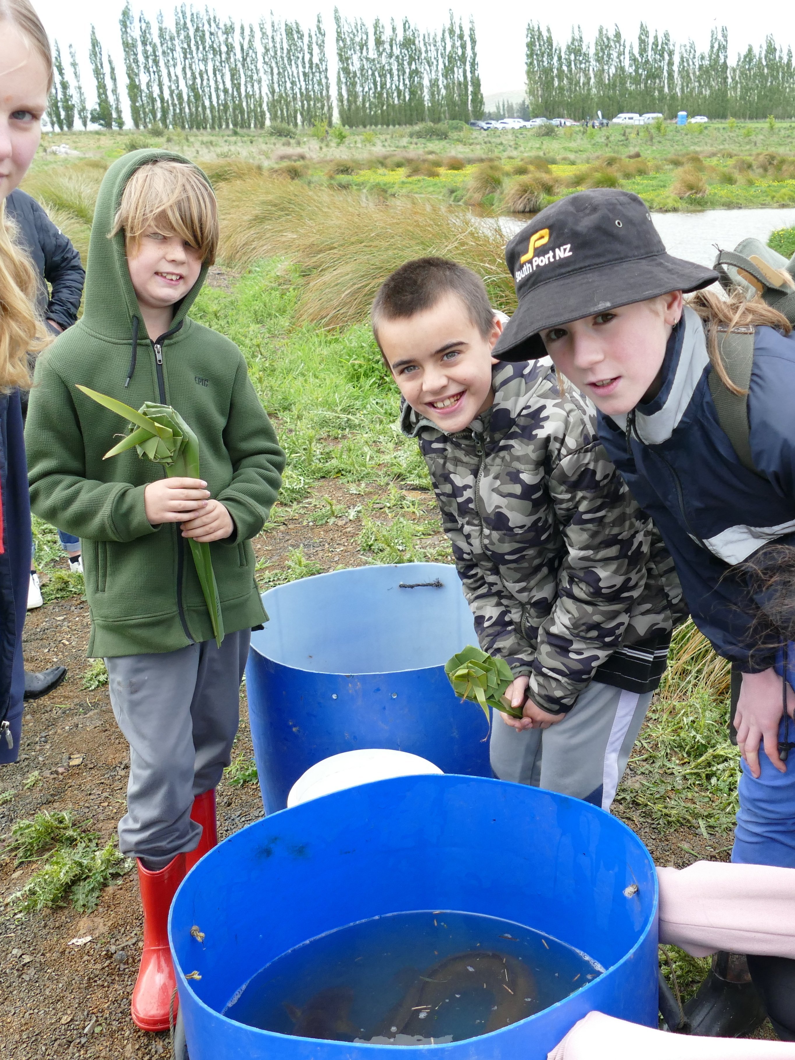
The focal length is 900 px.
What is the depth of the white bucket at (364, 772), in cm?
196.8
